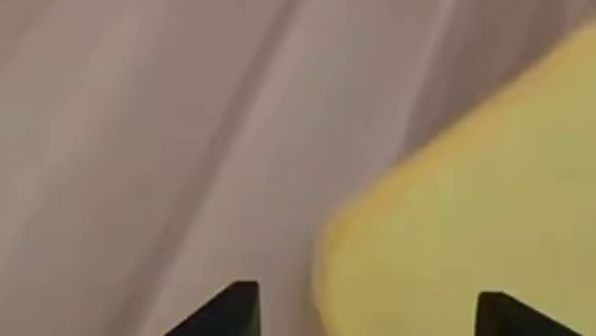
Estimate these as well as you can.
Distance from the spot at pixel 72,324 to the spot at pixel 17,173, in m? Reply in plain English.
I get 0.049 m.
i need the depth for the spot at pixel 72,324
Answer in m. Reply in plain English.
The camera is 0.190 m from the spot at pixel 72,324.
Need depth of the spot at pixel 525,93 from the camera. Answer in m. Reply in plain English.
The spot at pixel 525,93 sits about 0.233 m away.
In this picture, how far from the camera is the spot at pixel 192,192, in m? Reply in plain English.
The depth is 0.209 m.
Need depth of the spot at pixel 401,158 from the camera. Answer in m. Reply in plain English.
I'd estimate 0.221 m.
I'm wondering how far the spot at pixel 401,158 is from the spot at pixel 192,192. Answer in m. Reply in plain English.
It's about 0.068 m.
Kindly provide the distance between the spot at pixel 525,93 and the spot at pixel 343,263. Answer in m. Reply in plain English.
roughly 0.089 m
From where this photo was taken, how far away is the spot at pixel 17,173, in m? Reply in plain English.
Around 0.205 m.
